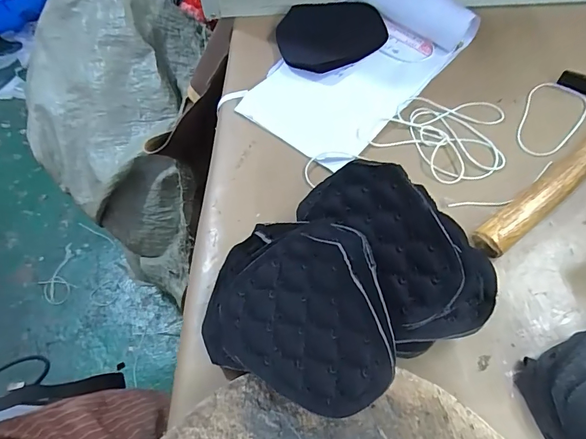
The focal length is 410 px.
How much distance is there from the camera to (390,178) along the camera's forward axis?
25.0cm

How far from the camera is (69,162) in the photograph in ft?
2.508

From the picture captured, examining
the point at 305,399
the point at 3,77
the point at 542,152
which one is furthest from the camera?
the point at 3,77

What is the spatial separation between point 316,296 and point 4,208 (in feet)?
3.938

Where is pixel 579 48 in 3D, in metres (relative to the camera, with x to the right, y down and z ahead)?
(0.312, -0.186, 0.446)

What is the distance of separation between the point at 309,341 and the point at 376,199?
0.315 ft

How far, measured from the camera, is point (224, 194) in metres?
0.361

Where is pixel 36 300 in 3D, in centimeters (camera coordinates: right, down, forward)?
(-64.5, 20.4, 102.7)

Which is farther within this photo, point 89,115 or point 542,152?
point 89,115

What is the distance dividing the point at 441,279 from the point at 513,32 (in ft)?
1.166

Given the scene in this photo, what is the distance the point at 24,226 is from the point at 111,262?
0.867 ft

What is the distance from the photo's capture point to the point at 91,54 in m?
0.753

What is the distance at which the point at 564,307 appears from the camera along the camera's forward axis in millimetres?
290

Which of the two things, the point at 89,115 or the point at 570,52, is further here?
the point at 89,115

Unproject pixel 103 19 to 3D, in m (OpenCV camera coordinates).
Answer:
(-0.342, -0.361, 0.754)

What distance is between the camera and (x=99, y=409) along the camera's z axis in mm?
393

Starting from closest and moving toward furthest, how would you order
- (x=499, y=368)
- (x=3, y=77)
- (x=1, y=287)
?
(x=499, y=368) → (x=1, y=287) → (x=3, y=77)

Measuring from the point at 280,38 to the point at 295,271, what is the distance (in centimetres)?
29.8

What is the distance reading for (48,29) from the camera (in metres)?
0.793

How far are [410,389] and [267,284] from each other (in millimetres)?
113

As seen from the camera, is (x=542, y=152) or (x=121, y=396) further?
(x=121, y=396)

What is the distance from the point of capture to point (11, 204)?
3.723ft

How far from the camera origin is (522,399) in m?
0.260
